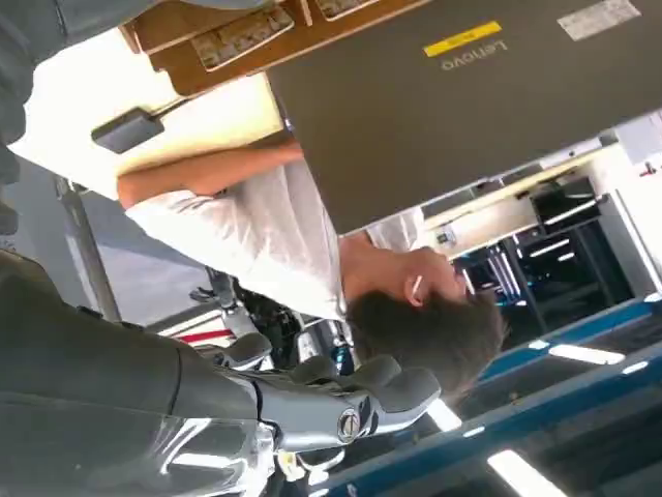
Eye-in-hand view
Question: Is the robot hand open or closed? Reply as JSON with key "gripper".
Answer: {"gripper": "open"}

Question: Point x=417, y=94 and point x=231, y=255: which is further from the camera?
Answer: point x=231, y=255

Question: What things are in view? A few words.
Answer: Laptop, seated person, table, robot hand, ceiling lights

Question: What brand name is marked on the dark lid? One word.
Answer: Lenovo

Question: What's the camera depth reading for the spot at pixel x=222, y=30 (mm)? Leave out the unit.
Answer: 259

